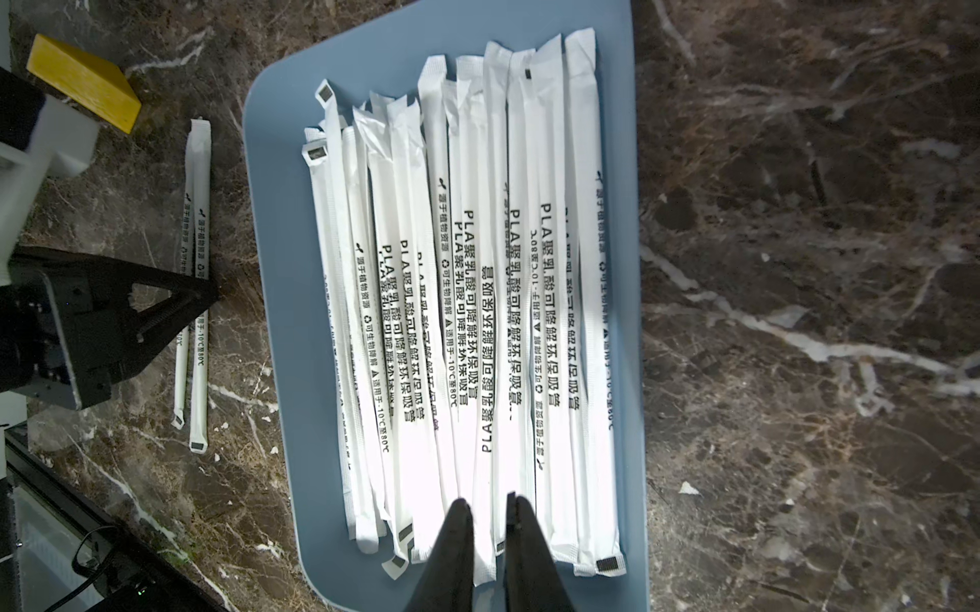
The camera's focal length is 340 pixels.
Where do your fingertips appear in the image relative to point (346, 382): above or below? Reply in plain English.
The fingertips appear below point (346, 382) in the image.
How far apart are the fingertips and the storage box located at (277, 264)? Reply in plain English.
Distance from the fingertips to the storage box located at (277, 264): 0.166 m.
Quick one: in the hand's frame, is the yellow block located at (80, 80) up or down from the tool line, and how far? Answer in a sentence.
The up/down offset of the yellow block located at (80, 80) from the tool axis, in the end effector's frame, is 0.119 m up.
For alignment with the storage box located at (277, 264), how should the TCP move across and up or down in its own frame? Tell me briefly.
Shift 0.115 m left and 0.026 m up.
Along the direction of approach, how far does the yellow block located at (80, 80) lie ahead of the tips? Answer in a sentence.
The axial distance from the jaws to the yellow block located at (80, 80) is 0.231 m.
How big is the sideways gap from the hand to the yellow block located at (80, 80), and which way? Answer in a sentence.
Taken left-right from the claw, the yellow block located at (80, 80) is located 0.299 m left.
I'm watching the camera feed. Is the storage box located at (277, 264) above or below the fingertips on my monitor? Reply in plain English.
The storage box located at (277, 264) appears above the fingertips in the picture.
